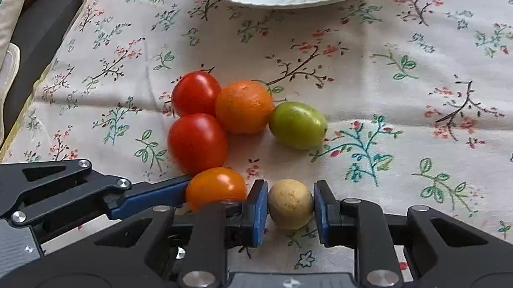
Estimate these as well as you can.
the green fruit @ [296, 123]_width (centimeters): 3.4
